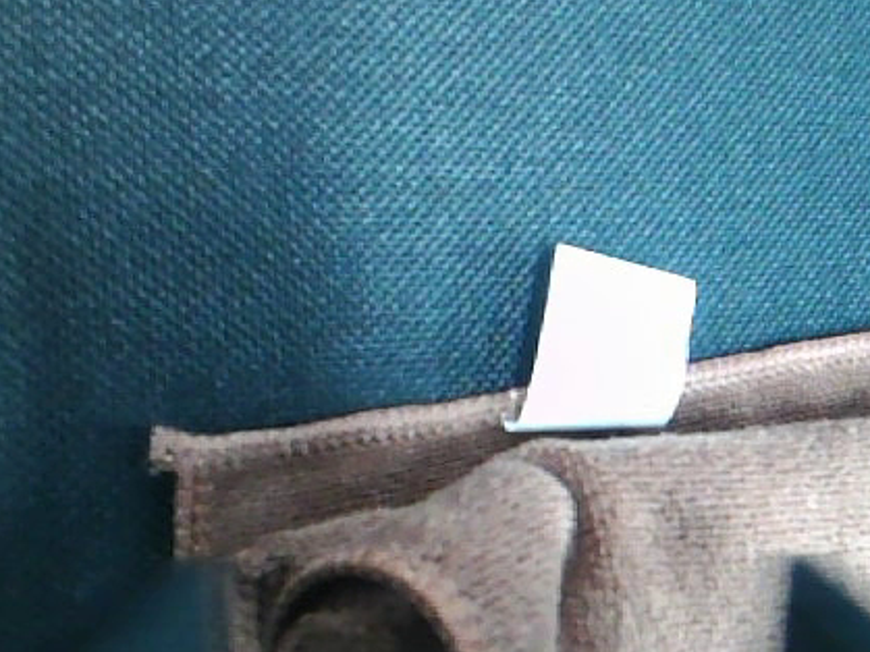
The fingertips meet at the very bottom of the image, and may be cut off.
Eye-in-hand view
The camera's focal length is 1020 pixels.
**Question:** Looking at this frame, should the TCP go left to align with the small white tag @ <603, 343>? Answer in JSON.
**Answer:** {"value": false}

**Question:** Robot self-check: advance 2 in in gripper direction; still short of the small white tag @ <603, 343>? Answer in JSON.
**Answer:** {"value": true}

